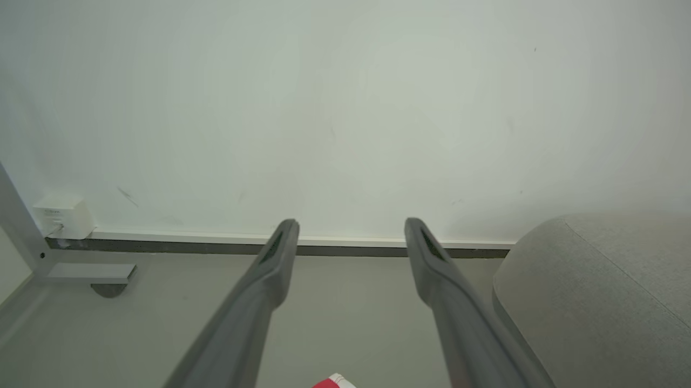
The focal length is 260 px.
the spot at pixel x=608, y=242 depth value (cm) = 42.7
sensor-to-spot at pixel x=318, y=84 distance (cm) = 52.9
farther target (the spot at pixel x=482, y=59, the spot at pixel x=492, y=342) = spot at pixel x=482, y=59
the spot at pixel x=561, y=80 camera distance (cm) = 57.9
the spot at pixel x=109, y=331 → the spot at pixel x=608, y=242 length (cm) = 96.0
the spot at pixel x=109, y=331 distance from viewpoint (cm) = 51.7
